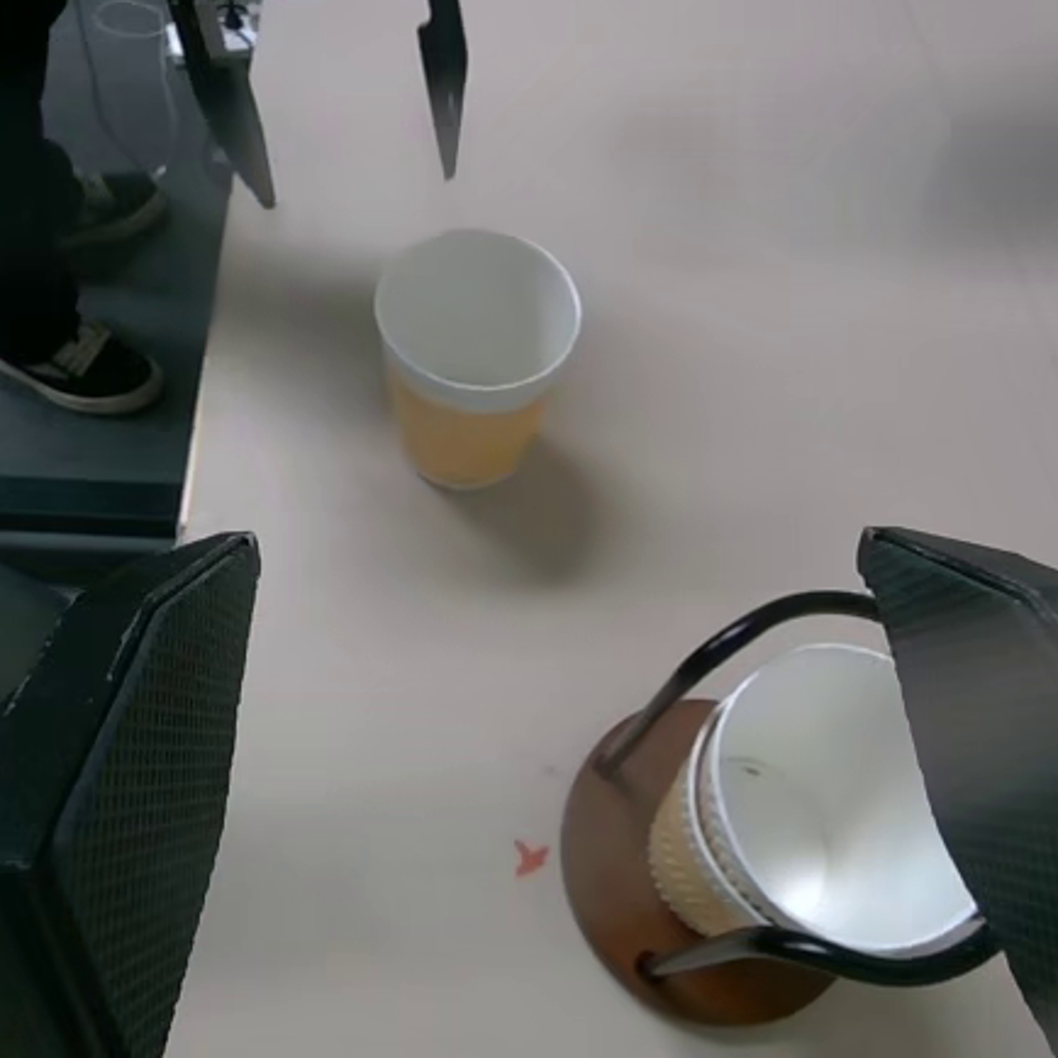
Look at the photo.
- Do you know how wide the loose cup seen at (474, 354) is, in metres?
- 0.064 m
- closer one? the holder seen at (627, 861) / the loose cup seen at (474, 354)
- the holder
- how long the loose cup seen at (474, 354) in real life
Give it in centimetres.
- 9.4 cm
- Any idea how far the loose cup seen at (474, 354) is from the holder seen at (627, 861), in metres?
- 0.196 m
